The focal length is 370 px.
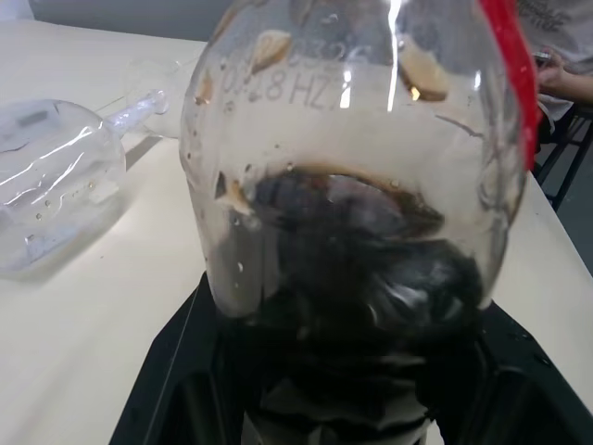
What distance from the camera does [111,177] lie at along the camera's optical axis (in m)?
0.202

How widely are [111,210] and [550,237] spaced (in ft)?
0.890

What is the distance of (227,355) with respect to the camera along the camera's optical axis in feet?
0.215

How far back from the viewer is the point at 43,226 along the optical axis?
171mm

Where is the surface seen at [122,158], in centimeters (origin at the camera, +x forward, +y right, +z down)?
(20.8, -9.9, -3.6)

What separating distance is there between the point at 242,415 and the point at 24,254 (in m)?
0.153

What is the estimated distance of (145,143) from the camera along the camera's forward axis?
282mm

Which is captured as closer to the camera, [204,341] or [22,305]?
[204,341]

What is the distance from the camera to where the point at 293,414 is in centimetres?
6.6

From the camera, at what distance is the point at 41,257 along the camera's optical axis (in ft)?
0.576

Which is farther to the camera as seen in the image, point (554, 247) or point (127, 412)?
point (554, 247)

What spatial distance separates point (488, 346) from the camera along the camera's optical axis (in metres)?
0.065

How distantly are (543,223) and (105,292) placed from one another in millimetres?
256

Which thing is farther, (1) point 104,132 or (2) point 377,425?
(1) point 104,132

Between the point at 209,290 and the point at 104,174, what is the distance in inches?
6.14

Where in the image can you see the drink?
[353,269]

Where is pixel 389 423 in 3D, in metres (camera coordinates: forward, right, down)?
(0.067, 0.017, 0.037)

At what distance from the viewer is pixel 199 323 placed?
0.067 metres
